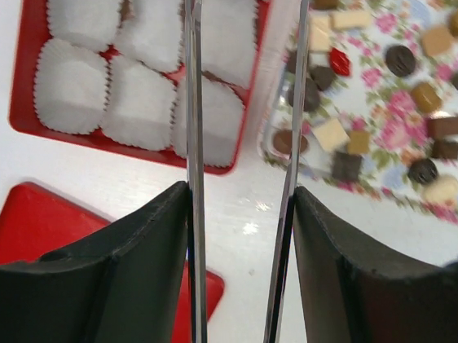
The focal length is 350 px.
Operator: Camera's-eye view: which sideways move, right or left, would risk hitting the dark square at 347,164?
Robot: Right.
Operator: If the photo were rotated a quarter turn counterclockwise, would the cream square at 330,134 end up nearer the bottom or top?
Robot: Top.
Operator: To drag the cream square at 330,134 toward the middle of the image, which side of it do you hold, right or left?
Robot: Left.
